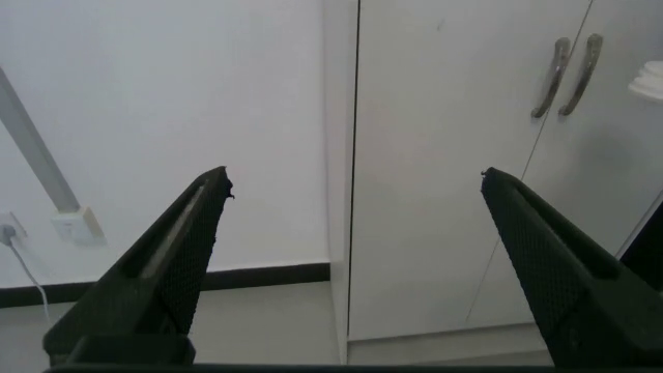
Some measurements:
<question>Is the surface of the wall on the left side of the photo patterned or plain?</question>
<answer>The surface of the wall is plain white, without a pattern.</answer>
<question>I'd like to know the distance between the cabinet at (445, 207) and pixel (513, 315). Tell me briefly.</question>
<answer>The direct distance between the cabinet at (445, 207) and pixel (513, 315) works out to 35.1 cm.</answer>
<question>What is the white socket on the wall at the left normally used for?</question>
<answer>Supplying electrical power</answer>
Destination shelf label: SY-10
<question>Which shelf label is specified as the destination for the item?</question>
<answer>The specified destination shelf label is SY-10.</answer>
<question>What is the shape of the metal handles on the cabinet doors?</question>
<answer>Elongated and curved</answer>
